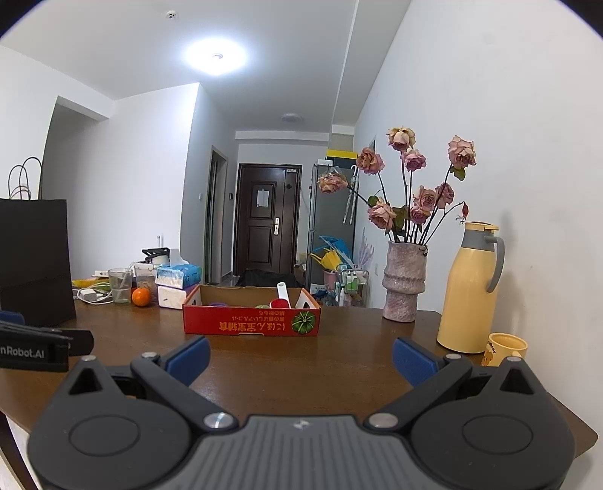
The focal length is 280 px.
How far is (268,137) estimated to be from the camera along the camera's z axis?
4.574 metres

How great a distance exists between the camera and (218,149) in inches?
150.84

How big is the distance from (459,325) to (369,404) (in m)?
0.337

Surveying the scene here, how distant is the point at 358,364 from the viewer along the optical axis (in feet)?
1.762

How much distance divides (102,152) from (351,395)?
3.989 metres

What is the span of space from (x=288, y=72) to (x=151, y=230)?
237.6cm

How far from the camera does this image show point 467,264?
1.901 ft

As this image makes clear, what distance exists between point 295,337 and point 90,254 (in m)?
3.636

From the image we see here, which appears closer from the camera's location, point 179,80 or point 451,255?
point 451,255

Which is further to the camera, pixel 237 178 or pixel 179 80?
pixel 237 178

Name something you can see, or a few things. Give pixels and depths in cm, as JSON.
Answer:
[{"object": "brown table", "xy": [339, 339], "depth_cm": 66.8}, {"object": "red cardboard box", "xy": [250, 320], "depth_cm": 63.9}, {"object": "white-handled red lint roller", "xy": [280, 297], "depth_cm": 79.4}]

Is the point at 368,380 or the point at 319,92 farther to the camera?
the point at 319,92

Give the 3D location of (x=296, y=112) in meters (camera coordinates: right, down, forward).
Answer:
(-0.101, -2.355, 3.684)

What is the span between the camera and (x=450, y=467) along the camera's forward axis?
0.038 m

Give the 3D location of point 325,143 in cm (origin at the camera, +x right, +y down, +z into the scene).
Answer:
(40.4, -230.5, 465.9)

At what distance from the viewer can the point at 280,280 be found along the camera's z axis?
6.911ft

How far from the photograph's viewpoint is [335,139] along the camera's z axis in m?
3.823

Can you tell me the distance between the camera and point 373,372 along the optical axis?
506 mm
